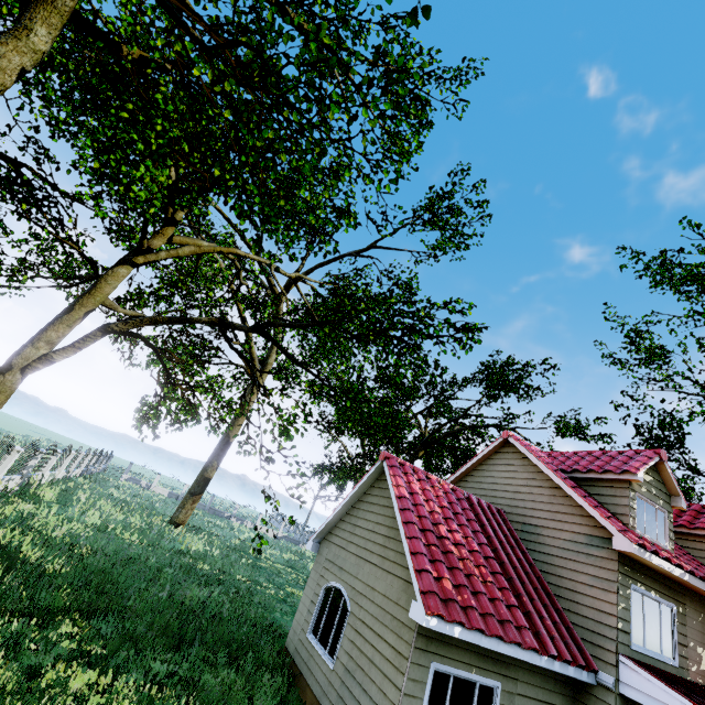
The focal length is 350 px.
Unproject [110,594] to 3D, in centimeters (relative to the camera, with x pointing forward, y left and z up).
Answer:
(978, 671, -671)

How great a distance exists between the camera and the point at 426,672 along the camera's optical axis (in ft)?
23.3

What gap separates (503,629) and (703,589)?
21.4ft

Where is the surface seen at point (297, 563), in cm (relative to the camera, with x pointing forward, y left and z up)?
(3030, 469, -1813)

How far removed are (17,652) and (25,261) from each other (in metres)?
11.4

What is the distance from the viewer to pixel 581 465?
11.6m

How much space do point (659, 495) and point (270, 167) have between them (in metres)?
14.5

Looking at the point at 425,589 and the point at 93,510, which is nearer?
the point at 425,589

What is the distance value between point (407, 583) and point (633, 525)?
265 inches

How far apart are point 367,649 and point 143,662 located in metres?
4.90

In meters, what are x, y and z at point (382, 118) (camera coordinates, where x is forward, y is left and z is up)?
(6.01, -0.52, 3.99)

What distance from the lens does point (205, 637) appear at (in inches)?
393

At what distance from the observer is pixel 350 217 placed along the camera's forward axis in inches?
312

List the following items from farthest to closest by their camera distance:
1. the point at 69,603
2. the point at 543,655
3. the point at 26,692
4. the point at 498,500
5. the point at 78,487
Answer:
the point at 78,487
the point at 498,500
the point at 69,603
the point at 543,655
the point at 26,692

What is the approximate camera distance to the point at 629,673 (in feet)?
26.2

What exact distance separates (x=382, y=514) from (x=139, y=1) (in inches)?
486

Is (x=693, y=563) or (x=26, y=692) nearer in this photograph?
(x=26, y=692)

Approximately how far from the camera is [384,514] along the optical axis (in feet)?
33.5

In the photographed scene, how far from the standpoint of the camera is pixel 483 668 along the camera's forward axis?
766cm

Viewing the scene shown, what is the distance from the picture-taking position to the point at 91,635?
792 cm

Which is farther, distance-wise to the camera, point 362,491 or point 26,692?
point 362,491

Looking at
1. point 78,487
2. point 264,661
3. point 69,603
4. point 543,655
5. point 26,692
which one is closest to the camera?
point 26,692

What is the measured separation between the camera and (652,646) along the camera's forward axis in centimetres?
895
